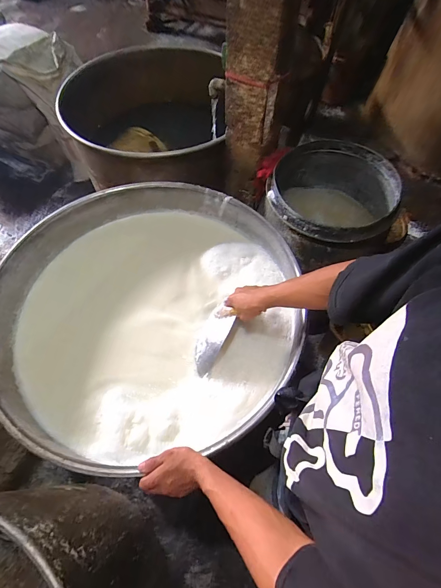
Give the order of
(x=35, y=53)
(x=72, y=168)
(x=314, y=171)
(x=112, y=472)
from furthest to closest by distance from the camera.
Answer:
(x=72, y=168), (x=35, y=53), (x=314, y=171), (x=112, y=472)

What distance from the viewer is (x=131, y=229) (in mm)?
1019

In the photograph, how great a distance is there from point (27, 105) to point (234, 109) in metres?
1.501

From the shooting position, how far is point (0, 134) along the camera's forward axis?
6.853 ft

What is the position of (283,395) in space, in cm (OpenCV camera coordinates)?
(11.2, 18.0, 54.7)

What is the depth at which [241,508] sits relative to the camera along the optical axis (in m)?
0.429

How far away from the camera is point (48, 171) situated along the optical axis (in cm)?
209.2

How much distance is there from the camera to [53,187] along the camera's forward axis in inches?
87.59

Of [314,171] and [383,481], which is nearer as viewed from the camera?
[383,481]

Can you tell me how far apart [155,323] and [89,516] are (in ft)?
1.759

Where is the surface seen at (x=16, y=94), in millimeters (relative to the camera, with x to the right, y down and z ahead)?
(-1116, -1089, 1685)

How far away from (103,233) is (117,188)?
0.511 ft

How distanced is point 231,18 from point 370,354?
833 millimetres

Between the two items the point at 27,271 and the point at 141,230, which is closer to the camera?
the point at 27,271

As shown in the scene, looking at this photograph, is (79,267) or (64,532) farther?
(79,267)

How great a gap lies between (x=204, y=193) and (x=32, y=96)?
1.471 m

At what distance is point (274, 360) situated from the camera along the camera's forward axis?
782 millimetres

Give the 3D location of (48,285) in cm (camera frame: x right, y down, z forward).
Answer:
(-50.0, -2.4, 89.6)

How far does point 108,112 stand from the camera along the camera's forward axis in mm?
1655

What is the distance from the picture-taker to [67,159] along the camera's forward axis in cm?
204.8

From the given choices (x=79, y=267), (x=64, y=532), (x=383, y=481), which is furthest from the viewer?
(x=79, y=267)

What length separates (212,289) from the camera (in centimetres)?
90.1

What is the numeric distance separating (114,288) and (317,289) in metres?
0.665
